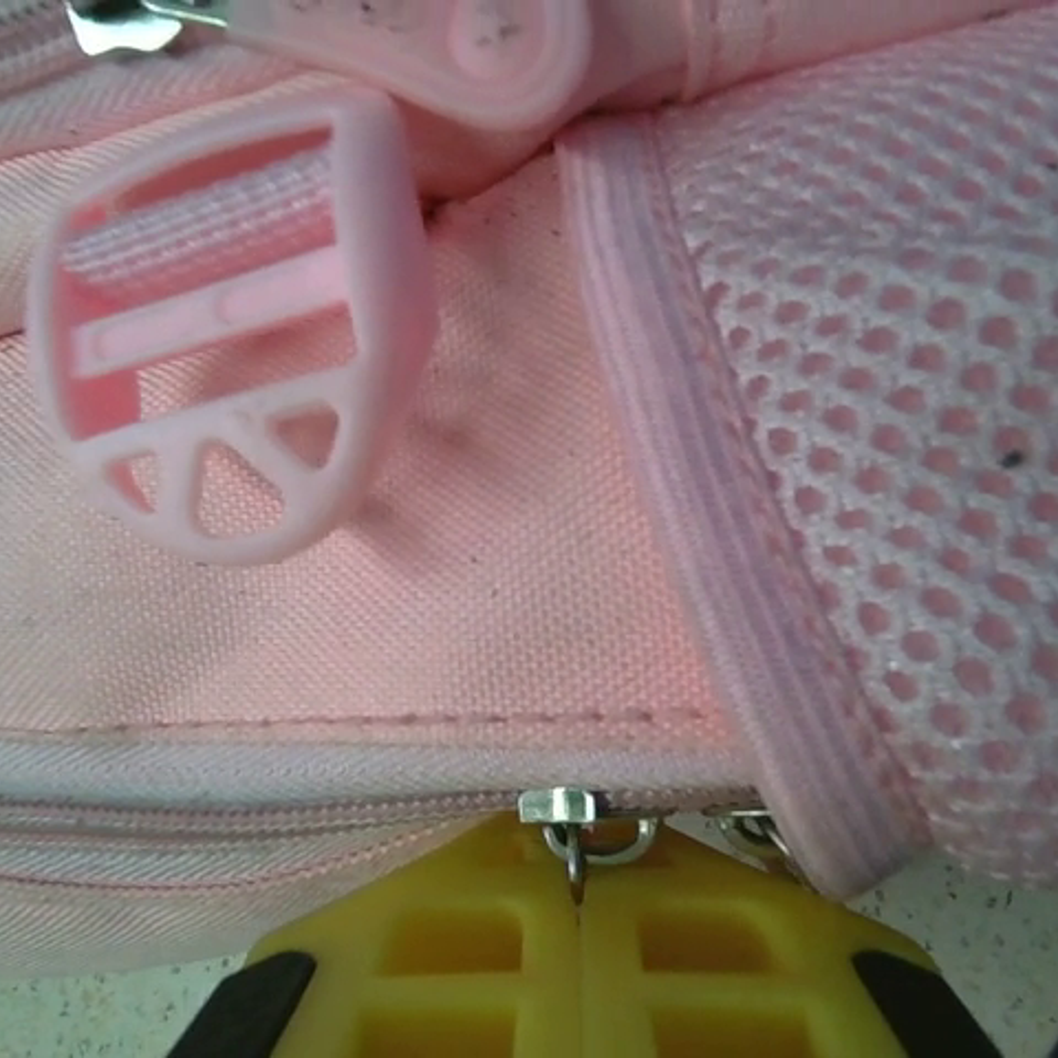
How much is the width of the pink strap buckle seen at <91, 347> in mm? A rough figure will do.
~33 millimeters
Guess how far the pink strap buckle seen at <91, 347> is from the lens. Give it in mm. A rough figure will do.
~71 millimeters
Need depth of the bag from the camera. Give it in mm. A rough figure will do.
~64 millimeters
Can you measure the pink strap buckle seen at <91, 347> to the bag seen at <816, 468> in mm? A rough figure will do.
~59 millimeters
